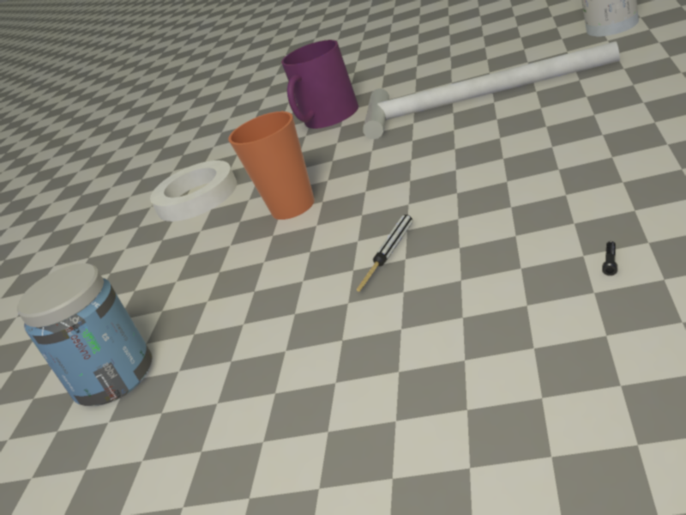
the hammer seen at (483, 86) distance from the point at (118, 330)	57.1 centimetres
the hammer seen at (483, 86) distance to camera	99.3 centimetres
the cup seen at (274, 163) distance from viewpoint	84.9 centimetres
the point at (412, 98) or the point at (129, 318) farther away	the point at (412, 98)
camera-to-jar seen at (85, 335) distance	66.1 centimetres
